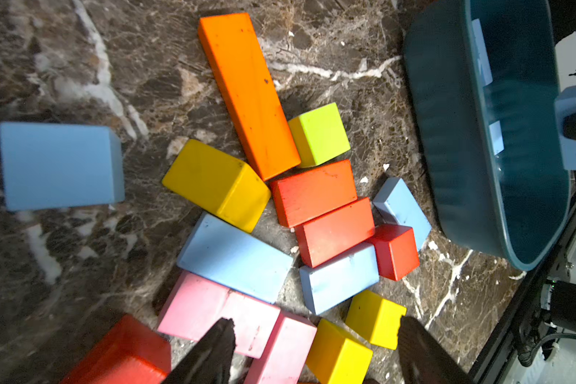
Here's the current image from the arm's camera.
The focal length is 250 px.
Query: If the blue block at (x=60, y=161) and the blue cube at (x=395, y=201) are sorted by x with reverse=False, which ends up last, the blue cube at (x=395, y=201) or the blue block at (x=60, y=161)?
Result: The blue cube
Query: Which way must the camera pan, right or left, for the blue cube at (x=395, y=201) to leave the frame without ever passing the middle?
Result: Left
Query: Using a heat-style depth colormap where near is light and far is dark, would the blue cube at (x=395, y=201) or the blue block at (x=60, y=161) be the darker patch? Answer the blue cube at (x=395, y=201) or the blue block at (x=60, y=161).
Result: The blue cube
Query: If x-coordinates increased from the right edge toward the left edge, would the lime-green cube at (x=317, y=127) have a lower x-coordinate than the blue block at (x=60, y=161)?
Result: Yes
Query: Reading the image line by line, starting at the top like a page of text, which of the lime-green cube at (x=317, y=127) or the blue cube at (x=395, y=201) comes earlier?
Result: The lime-green cube
